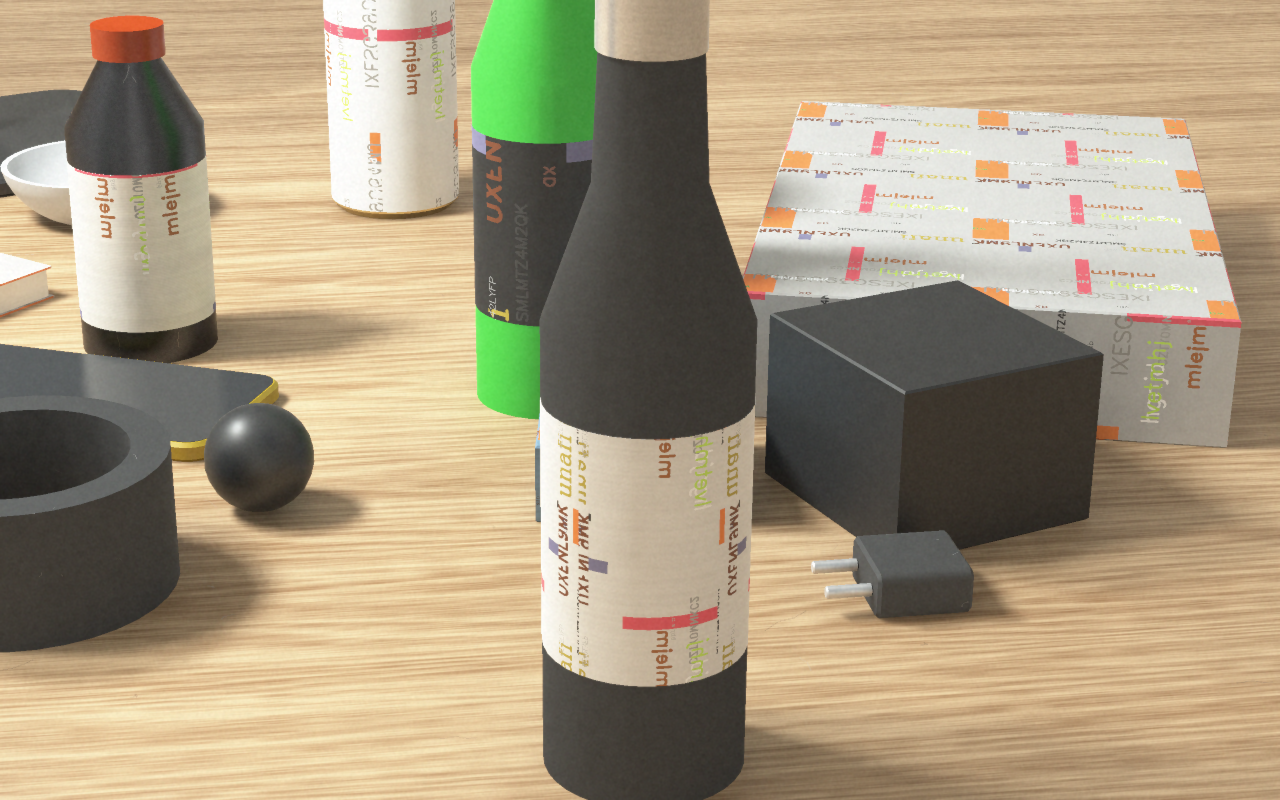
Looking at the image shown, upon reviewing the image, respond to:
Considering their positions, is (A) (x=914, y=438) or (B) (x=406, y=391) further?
(B) (x=406, y=391)

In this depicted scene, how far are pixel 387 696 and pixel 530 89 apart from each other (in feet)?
0.873

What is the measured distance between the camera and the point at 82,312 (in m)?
0.977

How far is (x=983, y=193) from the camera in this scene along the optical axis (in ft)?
3.377

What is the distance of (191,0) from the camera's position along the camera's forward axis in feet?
5.380

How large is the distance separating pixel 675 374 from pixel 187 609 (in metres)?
0.240

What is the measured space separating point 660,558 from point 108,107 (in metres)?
0.419

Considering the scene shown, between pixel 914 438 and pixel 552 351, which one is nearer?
pixel 552 351

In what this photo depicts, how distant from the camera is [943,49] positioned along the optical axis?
59.87 inches

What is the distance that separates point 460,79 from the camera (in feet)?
4.702

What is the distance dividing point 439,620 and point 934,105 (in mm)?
720

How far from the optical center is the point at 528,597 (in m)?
0.773

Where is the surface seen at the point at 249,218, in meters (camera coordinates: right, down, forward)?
(-0.199, -0.093, 1.162)

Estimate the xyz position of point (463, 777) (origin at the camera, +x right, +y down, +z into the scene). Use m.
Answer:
(-0.052, 0.110, 0.666)

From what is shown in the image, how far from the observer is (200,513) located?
833 mm

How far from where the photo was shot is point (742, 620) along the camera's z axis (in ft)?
2.127

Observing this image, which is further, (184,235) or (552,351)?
(184,235)
